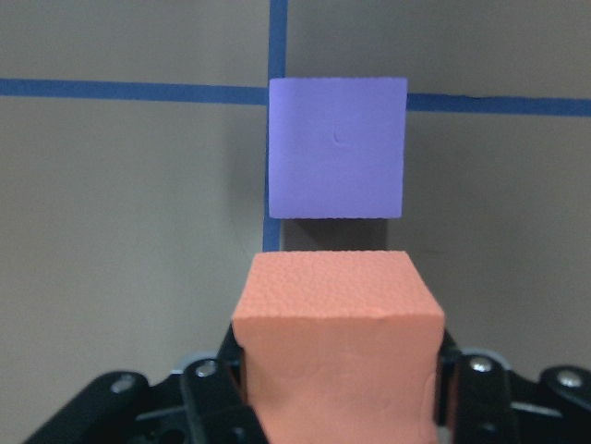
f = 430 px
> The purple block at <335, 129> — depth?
0.186 m
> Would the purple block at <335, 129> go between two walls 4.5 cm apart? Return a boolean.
false
